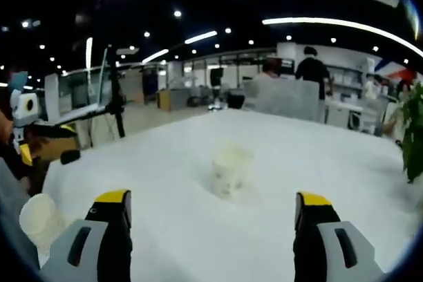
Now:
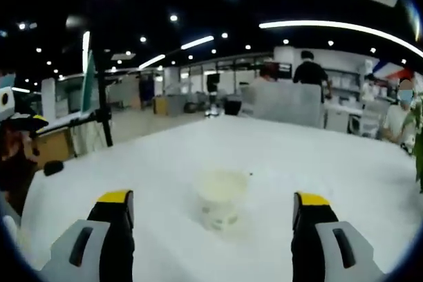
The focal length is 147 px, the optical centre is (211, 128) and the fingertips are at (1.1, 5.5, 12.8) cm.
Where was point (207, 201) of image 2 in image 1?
[218, 169]
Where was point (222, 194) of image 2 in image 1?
[231, 164]
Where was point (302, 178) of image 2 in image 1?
[299, 168]
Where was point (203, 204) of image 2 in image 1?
[216, 172]
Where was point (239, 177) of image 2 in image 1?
[243, 154]
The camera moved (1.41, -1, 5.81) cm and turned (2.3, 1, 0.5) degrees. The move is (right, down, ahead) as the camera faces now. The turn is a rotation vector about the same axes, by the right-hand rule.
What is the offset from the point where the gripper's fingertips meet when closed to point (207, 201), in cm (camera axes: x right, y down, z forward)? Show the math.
Same point in image 1: (218, 169)
Lens distortion: too large to triangulate
Depth by eye ≈ 15.0 cm
Right of the camera ≈ -0.5 cm
Down from the camera ≈ 8.2 cm
Offset = (right, down, depth) − fingertips = (-0.5, 8.2, 15.0) − (1.1, 5.5, 12.8) = (-1.6, 2.7, 2.2) cm
Is that point where the fingertips would close? no
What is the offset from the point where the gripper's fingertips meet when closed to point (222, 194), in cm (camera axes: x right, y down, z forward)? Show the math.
Same point in image 1: (231, 164)
Lens distortion: too large to triangulate
Depth by eye ≈ 15.6 cm
Right of the camera ≈ 1.3 cm
Down from the camera ≈ 7.6 cm
Offset = (right, down, depth) − fingertips = (1.3, 7.6, 15.6) − (1.1, 5.5, 12.8) = (0.2, 2.1, 2.8) cm
Is that point where the fingertips would close? no
